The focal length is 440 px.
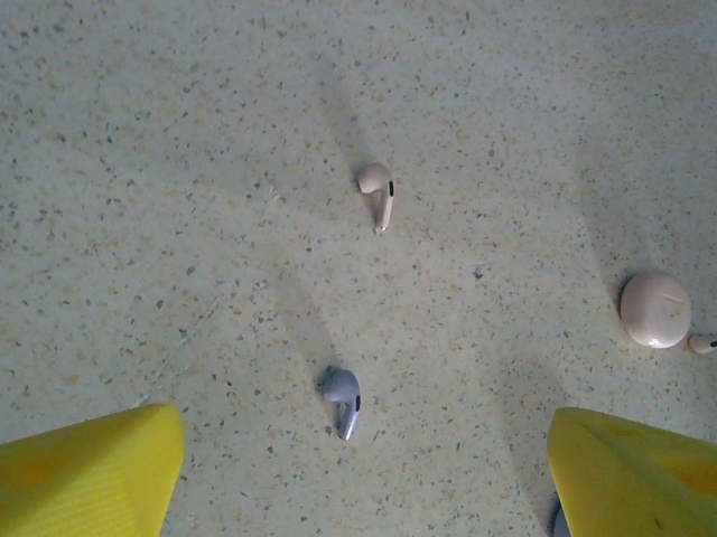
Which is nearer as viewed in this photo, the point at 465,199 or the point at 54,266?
the point at 54,266

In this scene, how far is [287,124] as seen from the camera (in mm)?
212

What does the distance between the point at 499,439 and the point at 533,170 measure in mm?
160

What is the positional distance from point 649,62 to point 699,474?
0.352 m

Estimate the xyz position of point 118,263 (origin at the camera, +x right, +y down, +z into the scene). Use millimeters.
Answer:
(-100, -2, 180)

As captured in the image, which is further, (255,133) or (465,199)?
(465,199)

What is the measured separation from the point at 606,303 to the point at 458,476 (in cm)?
14.7

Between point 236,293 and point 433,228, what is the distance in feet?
0.356

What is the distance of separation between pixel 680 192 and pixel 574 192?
0.106 m

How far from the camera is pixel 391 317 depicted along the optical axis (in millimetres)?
223

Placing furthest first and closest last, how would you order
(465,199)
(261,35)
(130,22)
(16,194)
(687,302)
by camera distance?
(687,302) → (465,199) → (261,35) → (130,22) → (16,194)

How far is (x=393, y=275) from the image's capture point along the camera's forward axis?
0.740 feet

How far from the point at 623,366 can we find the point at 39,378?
316 millimetres

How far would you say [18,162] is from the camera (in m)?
0.171

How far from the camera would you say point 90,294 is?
17.5 centimetres

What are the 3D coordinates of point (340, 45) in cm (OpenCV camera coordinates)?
(-1.0, -11.7, 22.7)

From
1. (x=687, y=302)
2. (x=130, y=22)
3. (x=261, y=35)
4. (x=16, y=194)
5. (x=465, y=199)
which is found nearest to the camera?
(x=16, y=194)

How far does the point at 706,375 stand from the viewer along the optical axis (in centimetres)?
30.8

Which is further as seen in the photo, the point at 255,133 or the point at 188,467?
the point at 255,133

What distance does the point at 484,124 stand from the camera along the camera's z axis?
256mm

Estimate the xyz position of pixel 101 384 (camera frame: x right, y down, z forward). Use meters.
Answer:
(-0.103, 0.047, 0.174)

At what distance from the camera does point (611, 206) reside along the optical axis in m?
0.289

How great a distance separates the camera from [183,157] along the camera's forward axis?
193 mm
